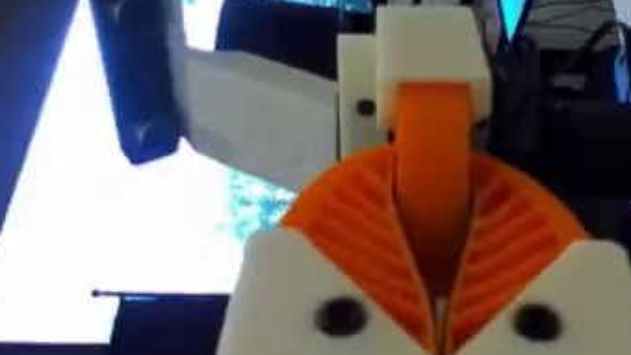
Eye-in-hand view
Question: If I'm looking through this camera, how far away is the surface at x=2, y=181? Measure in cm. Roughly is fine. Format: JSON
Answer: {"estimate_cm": 275}

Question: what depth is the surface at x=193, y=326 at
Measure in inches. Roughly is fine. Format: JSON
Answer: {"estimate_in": 84}

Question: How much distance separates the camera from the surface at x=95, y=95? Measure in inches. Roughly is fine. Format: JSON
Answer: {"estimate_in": 117}

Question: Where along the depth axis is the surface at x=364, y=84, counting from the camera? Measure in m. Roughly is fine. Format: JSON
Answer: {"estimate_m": 0.27}

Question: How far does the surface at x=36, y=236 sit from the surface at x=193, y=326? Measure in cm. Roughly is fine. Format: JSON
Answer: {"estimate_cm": 90}

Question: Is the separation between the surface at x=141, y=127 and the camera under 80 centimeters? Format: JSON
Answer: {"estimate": true}

